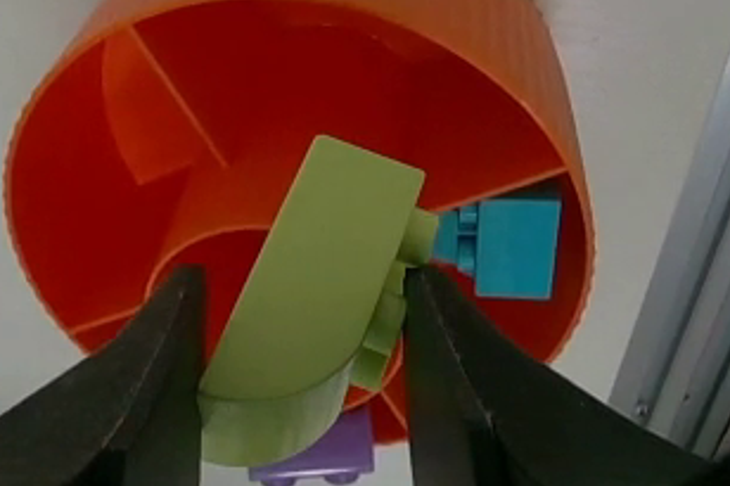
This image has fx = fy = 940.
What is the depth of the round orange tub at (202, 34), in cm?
22.2
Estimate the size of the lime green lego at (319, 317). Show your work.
True span ≈ 5.4 cm
Opposite edges: (253, 465), (390, 160)
Span in the image = √((390 − 253)² + (465 − 160)²) = 334 px
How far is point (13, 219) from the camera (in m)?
0.240
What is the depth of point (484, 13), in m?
0.218
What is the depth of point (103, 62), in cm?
28.9
